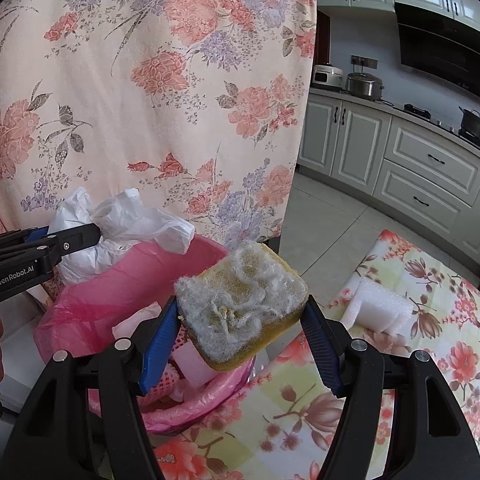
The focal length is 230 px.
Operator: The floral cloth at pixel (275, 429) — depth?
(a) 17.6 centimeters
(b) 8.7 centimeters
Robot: a
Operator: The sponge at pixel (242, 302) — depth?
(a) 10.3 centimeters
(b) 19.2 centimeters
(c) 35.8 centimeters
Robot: a
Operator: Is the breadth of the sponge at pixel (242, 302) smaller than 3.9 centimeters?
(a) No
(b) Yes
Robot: a
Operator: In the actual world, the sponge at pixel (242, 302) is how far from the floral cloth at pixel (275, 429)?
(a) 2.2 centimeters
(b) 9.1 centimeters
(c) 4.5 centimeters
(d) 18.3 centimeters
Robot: d
